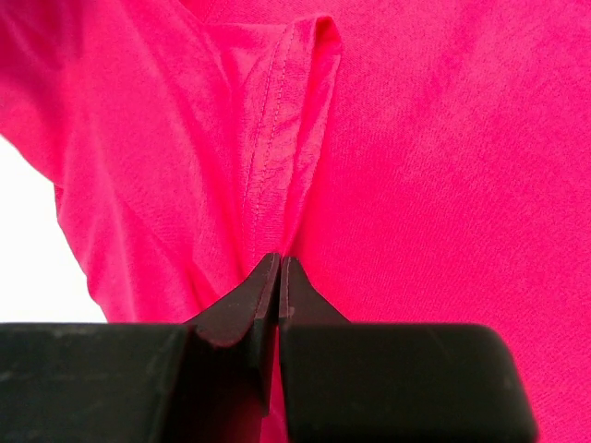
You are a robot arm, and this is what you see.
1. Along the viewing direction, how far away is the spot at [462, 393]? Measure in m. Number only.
0.031
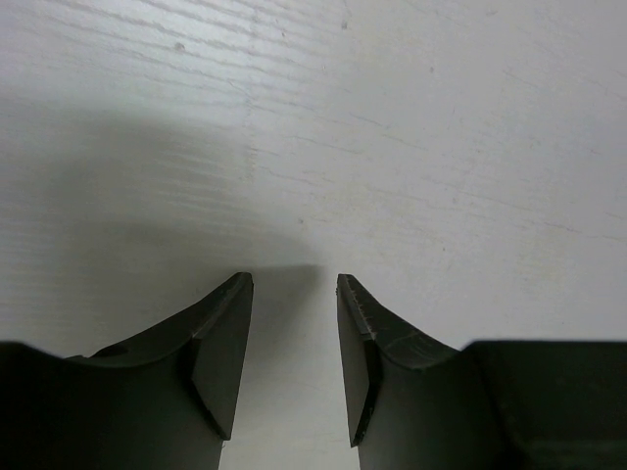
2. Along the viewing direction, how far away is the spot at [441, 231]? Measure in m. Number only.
0.188
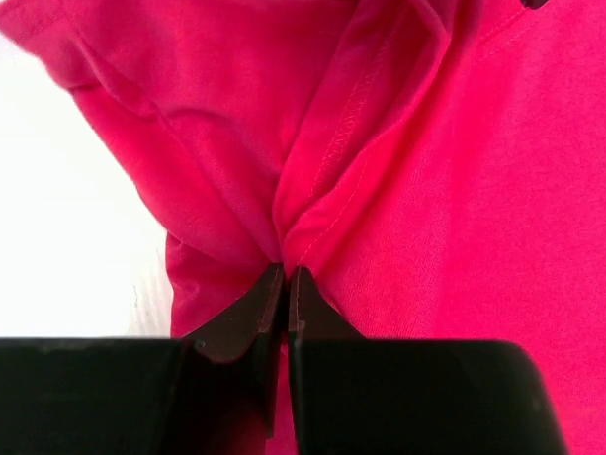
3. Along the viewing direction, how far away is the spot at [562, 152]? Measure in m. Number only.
0.154
